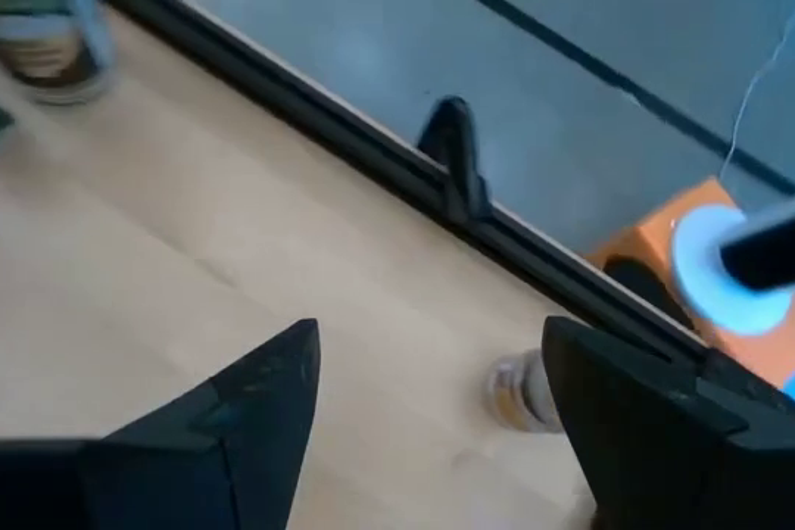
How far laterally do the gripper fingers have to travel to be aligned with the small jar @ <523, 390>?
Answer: 59 mm right
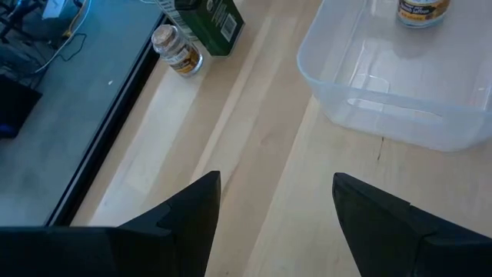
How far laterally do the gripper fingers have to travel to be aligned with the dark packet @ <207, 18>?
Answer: 55 mm left
